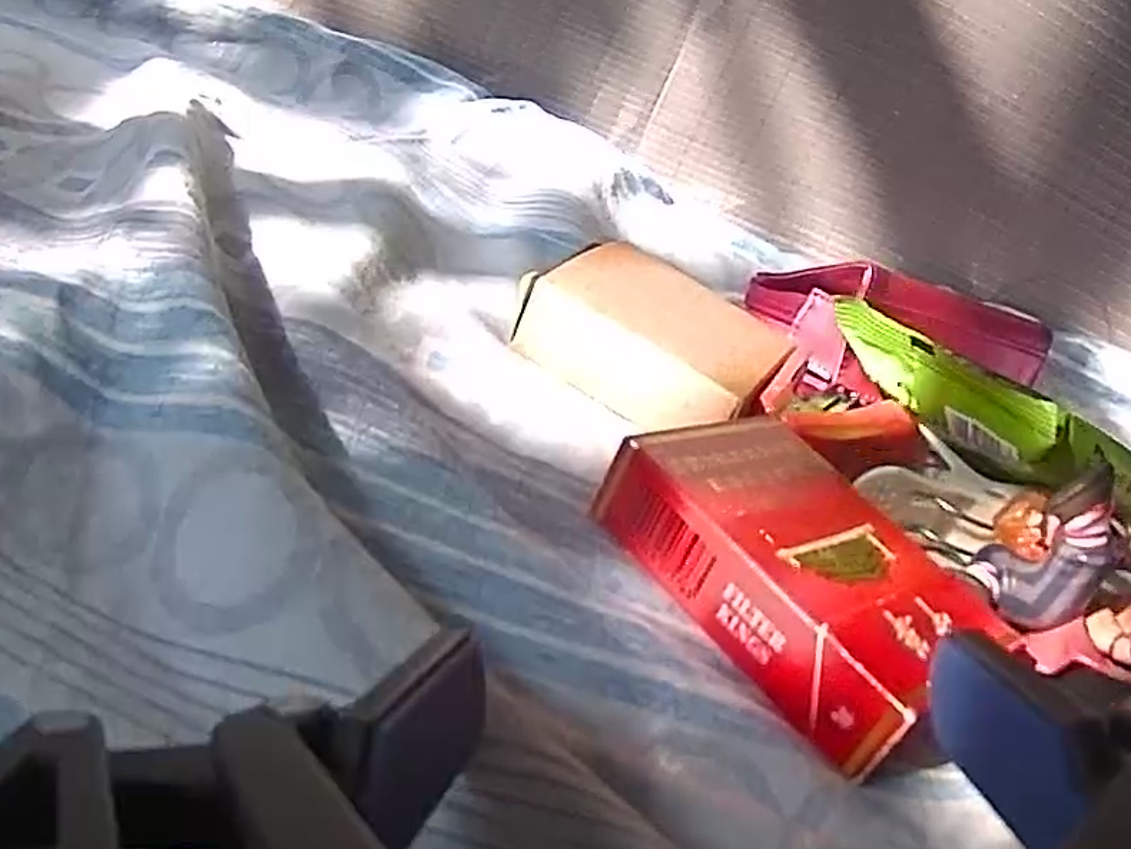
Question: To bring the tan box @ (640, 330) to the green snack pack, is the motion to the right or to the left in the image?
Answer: right

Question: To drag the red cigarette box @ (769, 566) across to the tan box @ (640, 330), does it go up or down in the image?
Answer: up

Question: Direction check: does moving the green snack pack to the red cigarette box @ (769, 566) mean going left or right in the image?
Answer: left

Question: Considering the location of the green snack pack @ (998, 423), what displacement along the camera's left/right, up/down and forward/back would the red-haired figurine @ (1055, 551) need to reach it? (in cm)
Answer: 0.7 cm to the left, 3.2 cm up and 3.3 cm forward

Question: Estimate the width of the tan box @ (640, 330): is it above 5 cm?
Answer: yep

